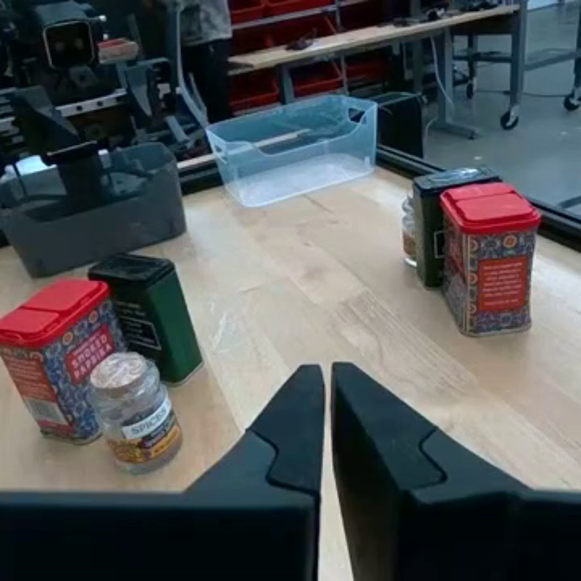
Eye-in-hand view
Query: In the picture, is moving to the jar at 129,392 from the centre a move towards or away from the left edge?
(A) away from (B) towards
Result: B
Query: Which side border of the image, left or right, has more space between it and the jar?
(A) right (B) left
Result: A
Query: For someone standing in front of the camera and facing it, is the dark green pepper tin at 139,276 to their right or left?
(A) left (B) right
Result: B
